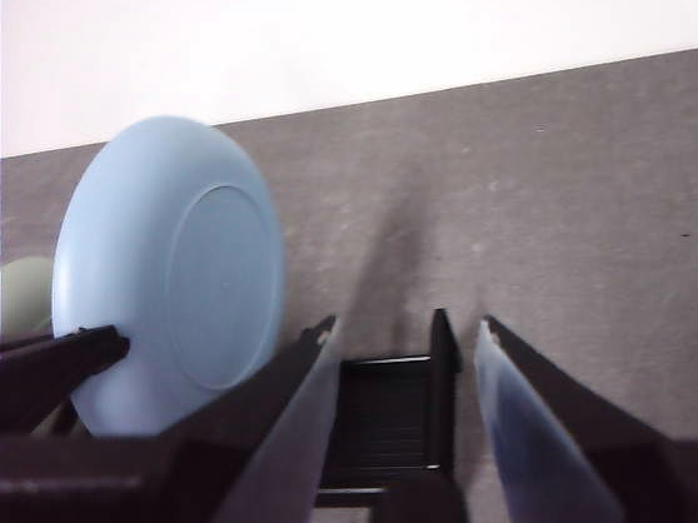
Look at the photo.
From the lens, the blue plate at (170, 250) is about 28 cm away.
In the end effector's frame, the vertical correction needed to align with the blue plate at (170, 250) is 4 cm down.
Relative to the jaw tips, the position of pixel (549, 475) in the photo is lower.
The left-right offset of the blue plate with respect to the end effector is 12 cm to the left.
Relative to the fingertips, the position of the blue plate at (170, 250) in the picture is higher.
